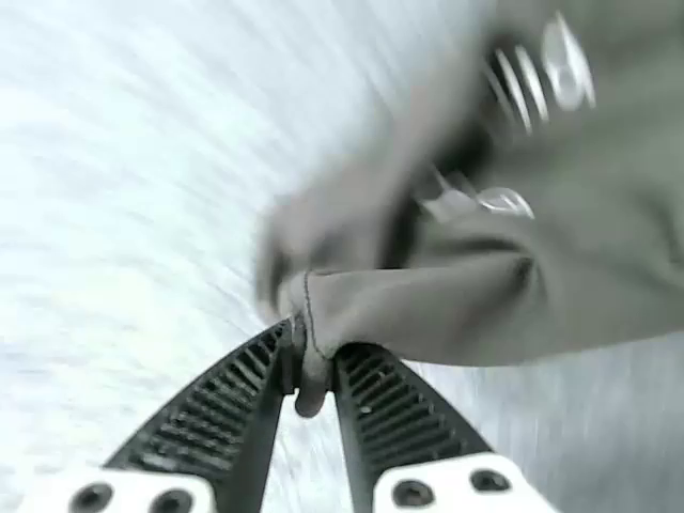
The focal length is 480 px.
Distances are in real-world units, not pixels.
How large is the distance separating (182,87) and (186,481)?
0.208 meters

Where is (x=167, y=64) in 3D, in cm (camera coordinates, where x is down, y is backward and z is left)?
(-9.2, -23.9, 7.9)

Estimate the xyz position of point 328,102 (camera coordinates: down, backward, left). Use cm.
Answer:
(-7.0, -22.7, 0.0)

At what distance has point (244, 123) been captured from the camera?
236 millimetres

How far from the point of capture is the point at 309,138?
23.1 cm

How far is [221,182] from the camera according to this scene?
0.793 ft

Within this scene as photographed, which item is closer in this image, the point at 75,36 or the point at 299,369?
the point at 299,369

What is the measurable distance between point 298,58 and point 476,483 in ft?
0.656

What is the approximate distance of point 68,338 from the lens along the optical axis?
26.7 centimetres

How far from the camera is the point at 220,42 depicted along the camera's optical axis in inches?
9.15

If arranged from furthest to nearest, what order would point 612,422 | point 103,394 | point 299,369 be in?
point 103,394 → point 612,422 → point 299,369

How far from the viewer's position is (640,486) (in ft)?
0.702

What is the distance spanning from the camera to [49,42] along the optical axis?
0.248 m

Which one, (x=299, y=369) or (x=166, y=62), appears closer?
(x=299, y=369)

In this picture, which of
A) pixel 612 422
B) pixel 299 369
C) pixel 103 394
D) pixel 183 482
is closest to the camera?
pixel 183 482

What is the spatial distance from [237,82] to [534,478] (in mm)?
227

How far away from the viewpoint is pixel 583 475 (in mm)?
218

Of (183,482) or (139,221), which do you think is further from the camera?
(139,221)

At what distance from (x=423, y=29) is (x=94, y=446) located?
27.2 cm

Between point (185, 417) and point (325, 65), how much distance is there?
0.178 meters

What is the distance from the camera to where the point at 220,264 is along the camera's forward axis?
24.7 cm

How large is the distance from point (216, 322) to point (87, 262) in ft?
0.257

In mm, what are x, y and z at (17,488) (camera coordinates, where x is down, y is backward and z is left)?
(138, -281, 182)
